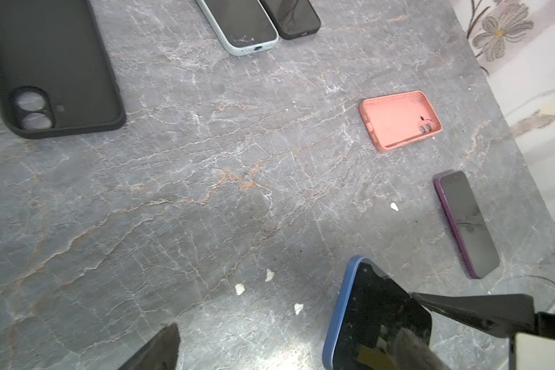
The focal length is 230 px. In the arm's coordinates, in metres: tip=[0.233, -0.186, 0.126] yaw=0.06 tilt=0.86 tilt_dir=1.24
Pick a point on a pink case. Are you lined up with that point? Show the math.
Pink case: pixel (401, 119)
Spot straight below the gripper: (228, 312)
Offset right in the image ≈ 0.242 m
Offset up in the image ≈ 0.245 m
Image right, in the arm's axes = (cos(yaw), sin(yaw)) = (cos(0.06), sin(0.06)) = (0.998, 0.060)
Image up, in the arm's axes = (-sin(yaw), cos(yaw)) = (-0.060, 0.998)
Move = offset right × image right + offset up × image up = 0.242 × (0.998, 0.060) + 0.245 × (-0.060, 0.998) = (0.227, 0.259) m
New position = tip + move = (0.233, -0.186) + (0.227, 0.259) = (0.460, 0.073) m
Distance to move = √(0.227² + 0.259²) = 0.344 m
Lined up (within 0.02 m)? 0.344 ≥ 0.02, so no
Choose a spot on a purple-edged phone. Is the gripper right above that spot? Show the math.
Purple-edged phone: pixel (468, 224)
Spot straight below the gripper: (228, 312)
Offset right in the image ≈ 0.342 m
Offset up in the image ≈ 0.098 m
Image right, in the arm's axes = (cos(yaw), sin(yaw)) = (cos(0.06), sin(0.06)) = (0.998, 0.060)
Image up, in the arm's axes = (-sin(yaw), cos(yaw)) = (-0.060, 0.998)
Move = offset right × image right + offset up × image up = 0.342 × (0.998, 0.060) + 0.098 × (-0.060, 0.998) = (0.335, 0.118) m
New position = tip + move = (0.233, -0.186) + (0.335, 0.118) = (0.568, -0.068) m
Distance to move = √(0.335² + 0.118²) = 0.355 m
Lined up (within 0.02 m)? 0.355 ≥ 0.02, so no
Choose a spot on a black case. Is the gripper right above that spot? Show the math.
Black case: pixel (47, 55)
Spot straight below the gripper: (228, 312)
Offset right in the image ≈ -0.162 m
Offset up in the image ≈ 0.190 m
Image right, in the arm's axes = (cos(yaw), sin(yaw)) = (cos(0.06), sin(0.06)) = (0.998, 0.060)
Image up, in the arm's axes = (-sin(yaw), cos(yaw)) = (-0.060, 0.998)
Move = offset right × image right + offset up × image up = -0.162 × (0.998, 0.060) + 0.190 × (-0.060, 0.998) = (-0.173, 0.180) m
New position = tip + move = (0.233, -0.186) + (-0.173, 0.180) = (0.060, -0.006) m
Distance to move = √((-0.173)² + 0.180²) = 0.250 m
Lined up (within 0.02 m)? 0.250 ≥ 0.02, so no
